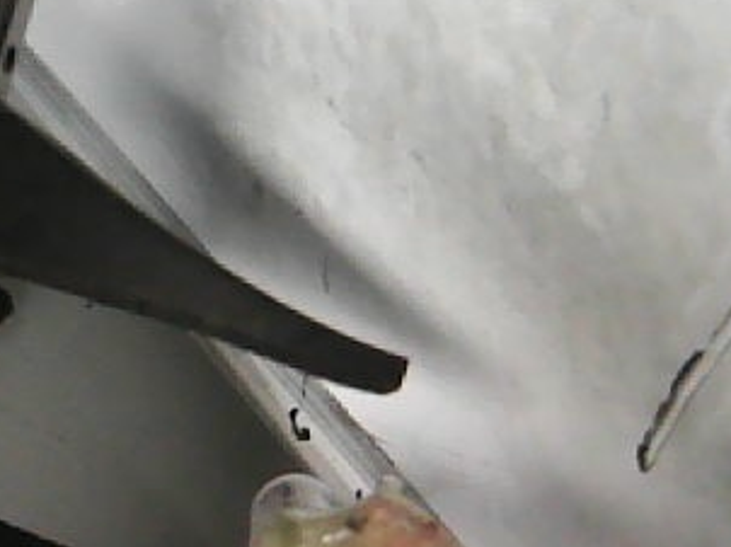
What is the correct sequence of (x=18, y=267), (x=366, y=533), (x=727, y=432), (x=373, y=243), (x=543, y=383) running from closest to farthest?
(x=366, y=533)
(x=18, y=267)
(x=727, y=432)
(x=543, y=383)
(x=373, y=243)

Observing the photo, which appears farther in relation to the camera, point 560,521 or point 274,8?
point 274,8

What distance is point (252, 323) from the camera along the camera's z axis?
16.6 centimetres

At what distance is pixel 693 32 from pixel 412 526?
90 millimetres

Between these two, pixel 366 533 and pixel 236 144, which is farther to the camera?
pixel 236 144

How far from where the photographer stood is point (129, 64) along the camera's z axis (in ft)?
0.963

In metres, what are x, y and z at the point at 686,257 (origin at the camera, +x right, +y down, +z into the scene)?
(0.051, -0.002, 0.195)

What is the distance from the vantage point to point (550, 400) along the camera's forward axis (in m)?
0.221

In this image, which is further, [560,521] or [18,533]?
[560,521]

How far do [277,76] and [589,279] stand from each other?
0.280 feet

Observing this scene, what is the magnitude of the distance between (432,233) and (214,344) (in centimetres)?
8.0

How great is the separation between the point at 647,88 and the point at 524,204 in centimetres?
3.2

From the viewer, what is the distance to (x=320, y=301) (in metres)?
0.262

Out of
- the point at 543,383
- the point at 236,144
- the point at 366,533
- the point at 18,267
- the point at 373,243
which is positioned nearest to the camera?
the point at 366,533

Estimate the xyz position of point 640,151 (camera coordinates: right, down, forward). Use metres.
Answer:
(0.044, -0.020, 0.196)

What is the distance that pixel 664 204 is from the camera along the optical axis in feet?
0.640

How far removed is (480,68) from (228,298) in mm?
75

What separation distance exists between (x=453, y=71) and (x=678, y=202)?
0.163 feet

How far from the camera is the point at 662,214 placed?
19.6 cm

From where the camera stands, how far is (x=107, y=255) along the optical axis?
16.3 cm

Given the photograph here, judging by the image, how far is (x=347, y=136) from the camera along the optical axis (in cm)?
24.3

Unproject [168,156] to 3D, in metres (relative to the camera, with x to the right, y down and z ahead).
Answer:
(-0.048, -0.029, 0.291)

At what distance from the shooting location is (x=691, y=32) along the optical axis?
0.186 metres
